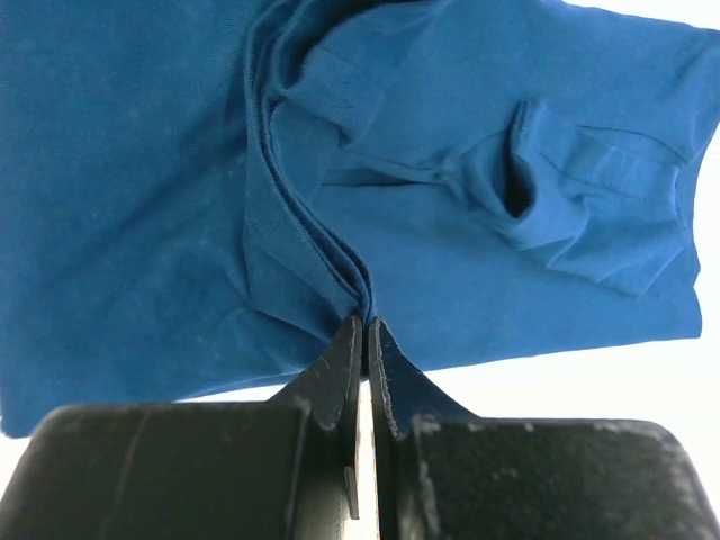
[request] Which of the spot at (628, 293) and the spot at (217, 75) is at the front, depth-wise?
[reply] spot at (217, 75)
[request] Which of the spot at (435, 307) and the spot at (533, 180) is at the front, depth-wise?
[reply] spot at (533, 180)
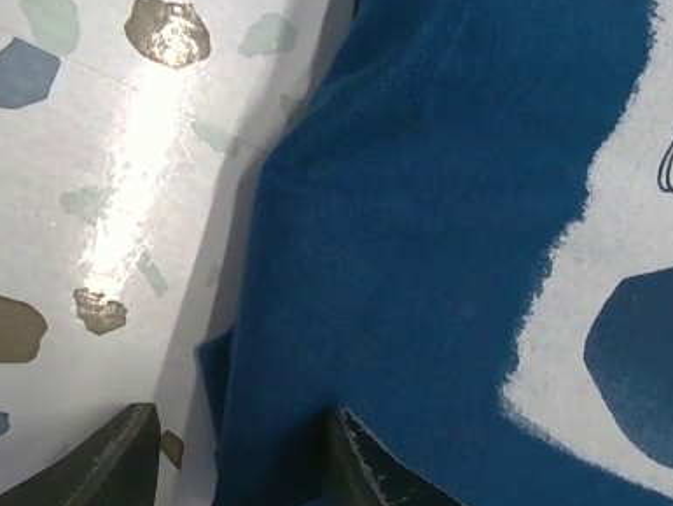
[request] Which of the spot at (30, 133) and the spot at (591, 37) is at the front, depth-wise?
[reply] spot at (30, 133)
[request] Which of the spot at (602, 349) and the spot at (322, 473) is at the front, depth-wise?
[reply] spot at (322, 473)
